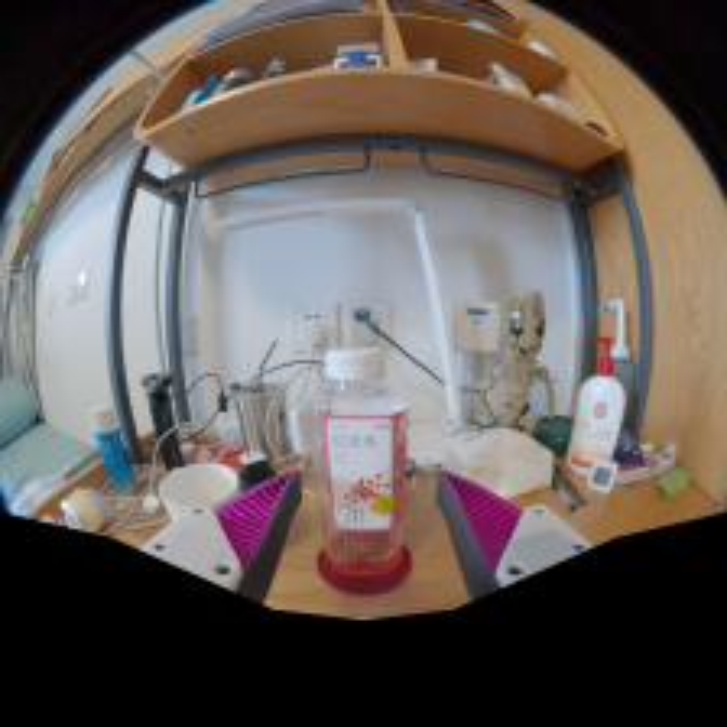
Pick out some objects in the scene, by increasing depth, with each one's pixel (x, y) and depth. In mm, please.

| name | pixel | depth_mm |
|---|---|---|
| clear plastic bottle | [358, 443] | 176 |
| red round coaster | [381, 582] | 184 |
| white bowl | [209, 485] | 222 |
| white pump bottle | [602, 404] | 262 |
| white tissue pack | [504, 462] | 293 |
| robot figurine | [524, 316] | 332 |
| white desk lamp | [355, 206] | 361 |
| metal cup | [258, 407] | 363 |
| dark green container | [550, 433] | 381 |

